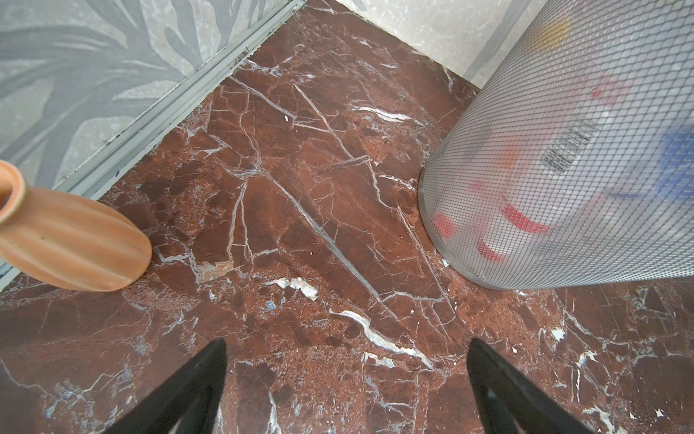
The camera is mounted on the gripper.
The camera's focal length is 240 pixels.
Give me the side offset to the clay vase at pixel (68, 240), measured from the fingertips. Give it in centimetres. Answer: It comes to 16.8 centimetres to the left.
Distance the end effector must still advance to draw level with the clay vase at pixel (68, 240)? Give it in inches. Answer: That'd be 2.7 inches.
